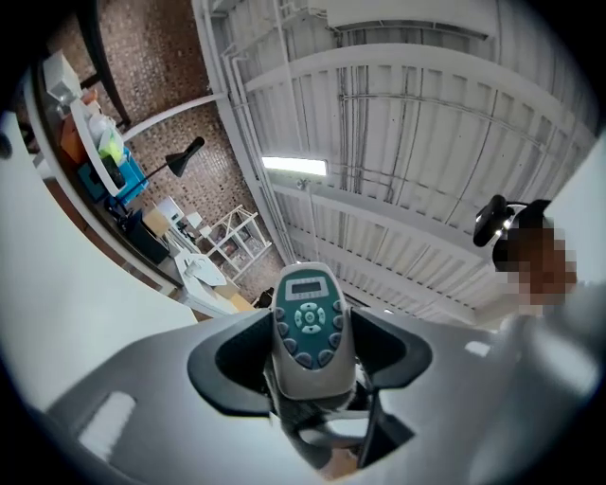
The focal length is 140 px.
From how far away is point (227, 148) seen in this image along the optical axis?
7.359ft

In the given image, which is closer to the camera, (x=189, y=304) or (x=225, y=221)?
(x=189, y=304)

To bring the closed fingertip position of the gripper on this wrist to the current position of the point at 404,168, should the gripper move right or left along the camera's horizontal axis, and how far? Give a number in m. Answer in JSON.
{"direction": "right", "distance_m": 1.243}

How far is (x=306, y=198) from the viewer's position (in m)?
2.486

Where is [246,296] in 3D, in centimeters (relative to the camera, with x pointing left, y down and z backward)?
(188.8, 186.1, -421.6)

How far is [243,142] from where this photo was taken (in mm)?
2410

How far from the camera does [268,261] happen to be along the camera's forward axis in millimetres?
4498

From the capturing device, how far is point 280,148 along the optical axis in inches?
95.47

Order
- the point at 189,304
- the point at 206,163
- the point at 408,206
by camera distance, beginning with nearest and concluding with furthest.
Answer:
the point at 189,304
the point at 408,206
the point at 206,163

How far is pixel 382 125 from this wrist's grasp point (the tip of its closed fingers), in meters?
2.028

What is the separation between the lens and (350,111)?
1.364m

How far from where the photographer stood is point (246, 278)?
3965 millimetres

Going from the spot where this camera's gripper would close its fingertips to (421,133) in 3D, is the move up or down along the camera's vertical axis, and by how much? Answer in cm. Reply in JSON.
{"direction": "up", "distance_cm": 121.1}

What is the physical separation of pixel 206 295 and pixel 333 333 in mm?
944

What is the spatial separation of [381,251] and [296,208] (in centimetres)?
212.9

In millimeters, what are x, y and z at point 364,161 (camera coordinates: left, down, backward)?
(-811, -1078, -1765)

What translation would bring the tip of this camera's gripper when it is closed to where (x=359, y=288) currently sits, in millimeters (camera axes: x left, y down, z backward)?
(-1702, 1521, -4152)

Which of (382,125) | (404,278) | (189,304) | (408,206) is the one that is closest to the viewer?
(189,304)

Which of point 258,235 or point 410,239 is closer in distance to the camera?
point 410,239

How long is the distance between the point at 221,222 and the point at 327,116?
260.1cm

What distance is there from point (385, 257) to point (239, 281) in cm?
378.8

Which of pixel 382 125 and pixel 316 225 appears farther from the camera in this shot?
pixel 316 225

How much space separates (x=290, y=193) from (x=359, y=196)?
4.203 feet

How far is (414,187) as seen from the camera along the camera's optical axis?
5.109 feet

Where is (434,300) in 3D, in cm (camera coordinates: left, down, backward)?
(-286.1, 137.7, -240.3)

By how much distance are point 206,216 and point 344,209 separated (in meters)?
2.550

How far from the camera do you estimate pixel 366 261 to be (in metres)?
3.137
